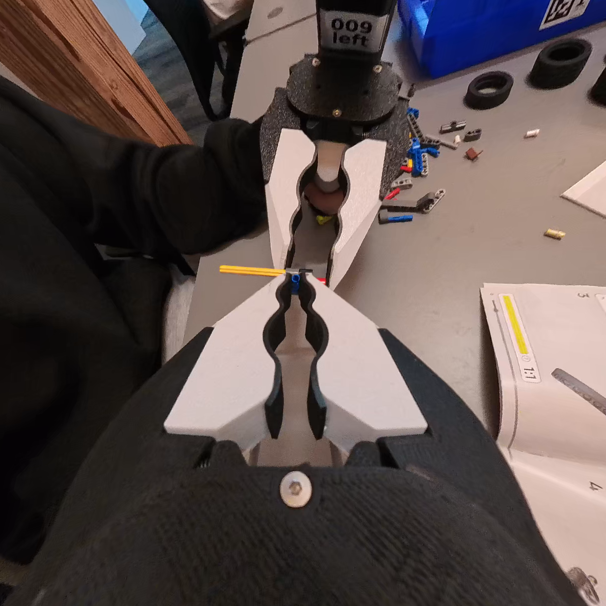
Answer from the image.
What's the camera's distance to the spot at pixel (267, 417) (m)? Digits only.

0.072

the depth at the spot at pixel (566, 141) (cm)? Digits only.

26.7

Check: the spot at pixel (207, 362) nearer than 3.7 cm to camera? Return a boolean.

false

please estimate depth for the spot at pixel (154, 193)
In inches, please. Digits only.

12.9

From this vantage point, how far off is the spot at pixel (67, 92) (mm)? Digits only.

600

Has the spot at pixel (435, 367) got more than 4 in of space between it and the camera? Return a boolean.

true

